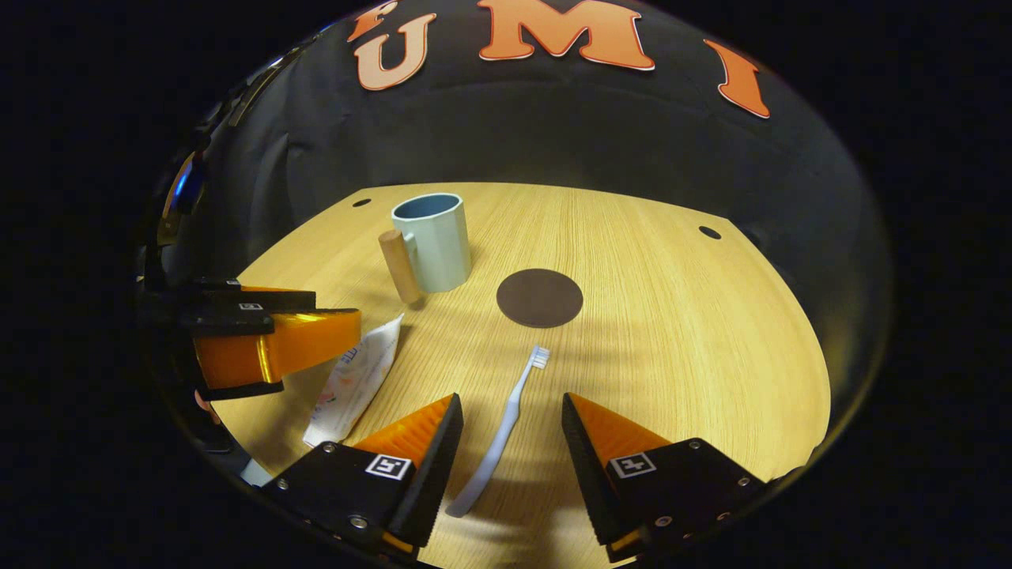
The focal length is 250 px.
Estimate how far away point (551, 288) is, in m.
0.268
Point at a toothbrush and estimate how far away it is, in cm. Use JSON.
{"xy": [506, 427], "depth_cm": 15.3}
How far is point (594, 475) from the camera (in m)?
0.064
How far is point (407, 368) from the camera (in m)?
0.194
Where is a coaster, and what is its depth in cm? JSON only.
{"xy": [539, 298], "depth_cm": 25.7}
